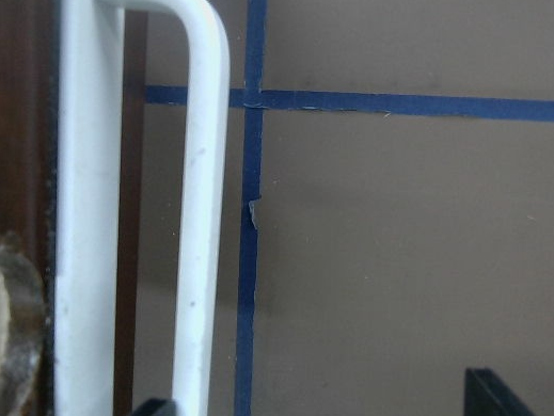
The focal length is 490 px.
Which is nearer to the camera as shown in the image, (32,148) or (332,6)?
(32,148)

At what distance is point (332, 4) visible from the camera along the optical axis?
247 mm

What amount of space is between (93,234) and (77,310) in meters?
0.019

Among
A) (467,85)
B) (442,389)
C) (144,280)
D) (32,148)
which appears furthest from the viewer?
(144,280)

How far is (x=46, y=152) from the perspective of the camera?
11.5cm

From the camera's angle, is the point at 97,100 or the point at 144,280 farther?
the point at 144,280

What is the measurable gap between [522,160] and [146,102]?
0.651ft

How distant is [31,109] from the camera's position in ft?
0.365

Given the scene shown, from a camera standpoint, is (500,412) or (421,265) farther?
(421,265)

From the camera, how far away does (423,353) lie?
264 mm

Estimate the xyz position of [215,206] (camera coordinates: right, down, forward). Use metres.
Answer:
(-0.016, 0.000, 0.126)

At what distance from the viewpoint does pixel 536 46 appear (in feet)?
0.763

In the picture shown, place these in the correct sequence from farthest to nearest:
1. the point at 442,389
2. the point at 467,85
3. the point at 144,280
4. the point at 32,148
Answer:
the point at 144,280
the point at 442,389
the point at 467,85
the point at 32,148

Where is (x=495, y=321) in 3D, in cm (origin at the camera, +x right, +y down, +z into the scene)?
(11.3, 5.9, 25.5)

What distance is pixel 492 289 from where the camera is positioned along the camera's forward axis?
0.253m

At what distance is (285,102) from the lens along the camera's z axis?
0.258 metres

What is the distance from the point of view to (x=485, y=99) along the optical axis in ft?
0.788

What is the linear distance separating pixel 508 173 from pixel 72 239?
20.7 cm

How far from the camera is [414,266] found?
0.259 meters

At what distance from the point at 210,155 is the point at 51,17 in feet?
0.157

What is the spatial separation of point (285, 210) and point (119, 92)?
0.145 metres

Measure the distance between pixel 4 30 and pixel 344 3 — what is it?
179 millimetres

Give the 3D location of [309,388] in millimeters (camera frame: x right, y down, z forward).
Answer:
(18, 102, 279)
